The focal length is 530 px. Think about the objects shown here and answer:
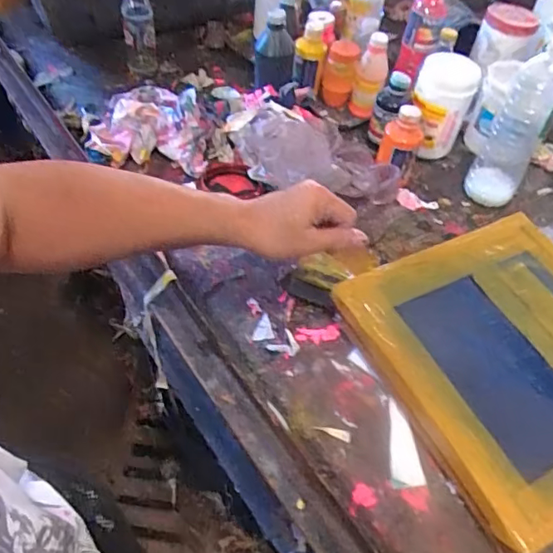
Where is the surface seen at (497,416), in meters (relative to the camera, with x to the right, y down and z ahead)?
(0.241, 0.152, 0.578)

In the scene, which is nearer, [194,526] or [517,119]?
[517,119]

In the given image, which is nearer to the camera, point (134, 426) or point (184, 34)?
point (184, 34)

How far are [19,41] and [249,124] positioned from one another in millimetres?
621

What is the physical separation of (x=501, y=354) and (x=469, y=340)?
0.129 ft

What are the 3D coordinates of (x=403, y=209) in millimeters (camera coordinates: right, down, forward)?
(202, -107, 847)

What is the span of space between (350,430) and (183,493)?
1.029 metres

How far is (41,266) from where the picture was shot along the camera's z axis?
0.483 meters

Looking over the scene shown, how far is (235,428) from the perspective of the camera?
0.600 meters

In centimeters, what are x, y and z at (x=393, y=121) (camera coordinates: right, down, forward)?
(18.6, -24.5, 84.2)

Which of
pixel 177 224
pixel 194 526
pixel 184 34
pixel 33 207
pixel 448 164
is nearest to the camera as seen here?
pixel 33 207

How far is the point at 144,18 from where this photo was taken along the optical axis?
1.009m

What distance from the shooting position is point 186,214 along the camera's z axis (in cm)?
50.4

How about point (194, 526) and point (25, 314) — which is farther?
point (25, 314)

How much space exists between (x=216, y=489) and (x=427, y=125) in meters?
1.089

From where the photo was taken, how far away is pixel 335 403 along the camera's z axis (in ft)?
2.039

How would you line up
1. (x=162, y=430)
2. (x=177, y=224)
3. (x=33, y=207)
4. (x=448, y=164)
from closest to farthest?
(x=33, y=207) < (x=177, y=224) < (x=448, y=164) < (x=162, y=430)

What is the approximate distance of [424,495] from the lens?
55.7 centimetres

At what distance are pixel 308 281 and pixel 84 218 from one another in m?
0.332

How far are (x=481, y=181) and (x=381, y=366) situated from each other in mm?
435

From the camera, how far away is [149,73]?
1.091m

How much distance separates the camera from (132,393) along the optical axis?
166.9cm

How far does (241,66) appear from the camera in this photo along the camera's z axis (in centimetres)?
118.3
